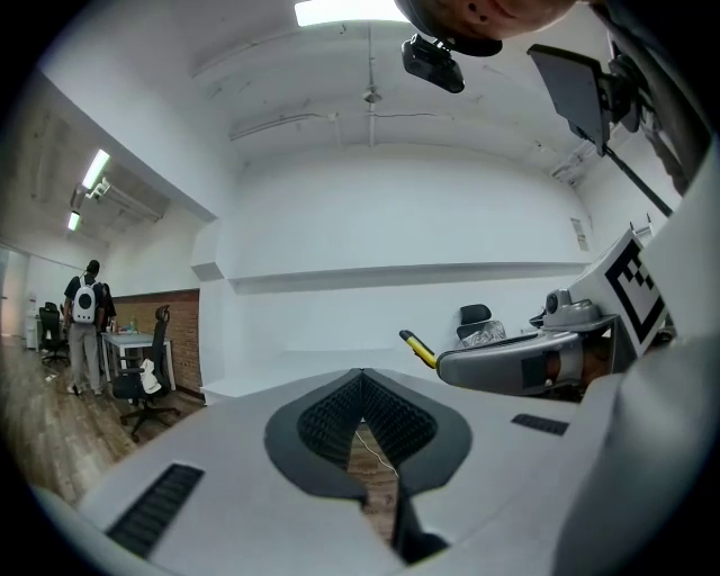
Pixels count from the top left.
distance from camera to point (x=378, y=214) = 4.8 ft
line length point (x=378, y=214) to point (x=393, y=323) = 3.2 ft
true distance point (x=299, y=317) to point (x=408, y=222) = 4.3 ft
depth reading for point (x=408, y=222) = 4.7 ft
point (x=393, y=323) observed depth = 4.8 ft
